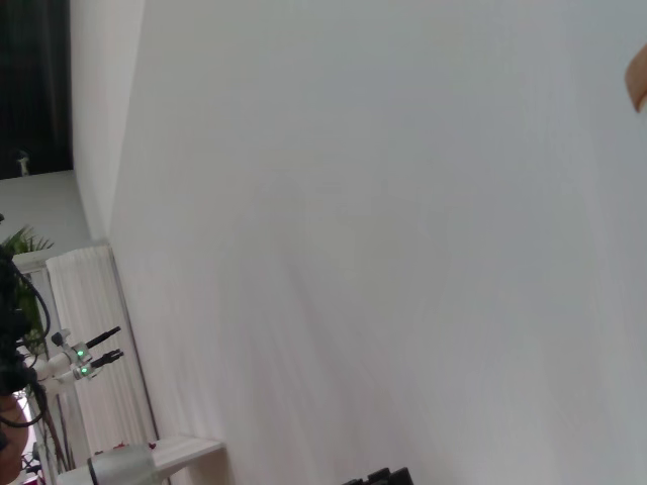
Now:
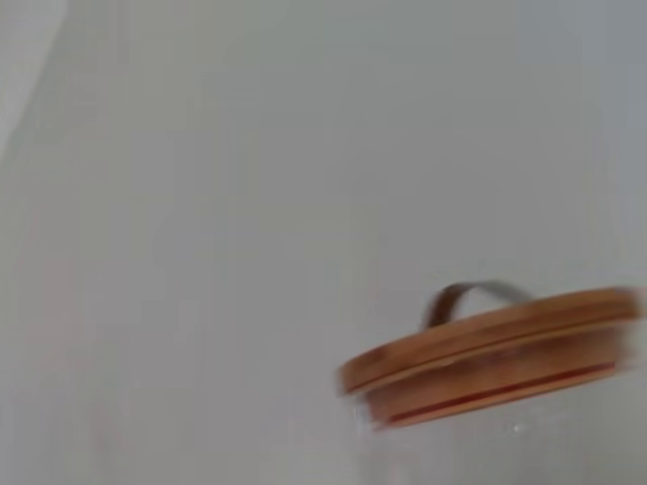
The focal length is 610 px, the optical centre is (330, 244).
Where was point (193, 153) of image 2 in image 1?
out of view
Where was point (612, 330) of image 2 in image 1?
out of view
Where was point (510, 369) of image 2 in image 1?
out of view
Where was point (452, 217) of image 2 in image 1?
out of view
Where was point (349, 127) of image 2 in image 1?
out of view
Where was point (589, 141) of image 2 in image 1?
out of view
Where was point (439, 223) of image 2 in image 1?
out of view
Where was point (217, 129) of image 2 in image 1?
out of view
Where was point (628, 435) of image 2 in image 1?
out of view
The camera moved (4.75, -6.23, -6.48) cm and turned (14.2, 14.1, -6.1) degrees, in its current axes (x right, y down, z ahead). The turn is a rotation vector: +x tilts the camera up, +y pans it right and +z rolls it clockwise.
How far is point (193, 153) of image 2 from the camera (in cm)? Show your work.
Match in image 1: out of view, so can't triangulate
Depth by eye ≈ 57.4 cm
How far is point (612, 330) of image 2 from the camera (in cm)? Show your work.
Match in image 1: out of view, so can't triangulate
Depth by eye ≈ 27.2 cm
